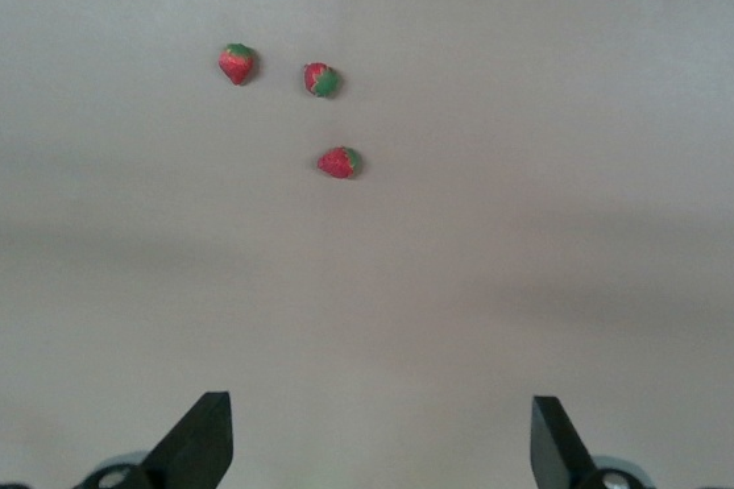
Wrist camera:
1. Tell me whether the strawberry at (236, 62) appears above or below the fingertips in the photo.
In the photo, the strawberry at (236, 62) is above the fingertips.
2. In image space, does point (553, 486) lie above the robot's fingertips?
No.
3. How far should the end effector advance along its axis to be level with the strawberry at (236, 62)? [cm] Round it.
Looking down the gripper's axis, the fingertips are behind the strawberry at (236, 62) by 35 centimetres.
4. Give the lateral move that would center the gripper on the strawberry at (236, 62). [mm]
The off-center distance of the strawberry at (236, 62) from the gripper centerline is 162 millimetres to the left.
